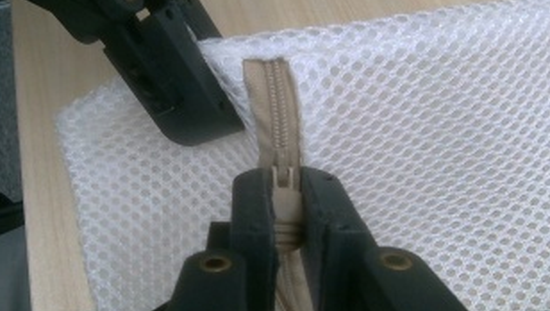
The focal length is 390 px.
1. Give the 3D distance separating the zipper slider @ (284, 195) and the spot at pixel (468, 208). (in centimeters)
7.8 centimetres
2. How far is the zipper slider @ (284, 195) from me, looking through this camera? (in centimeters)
9.4 centimetres
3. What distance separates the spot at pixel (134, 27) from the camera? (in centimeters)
9.3 centimetres
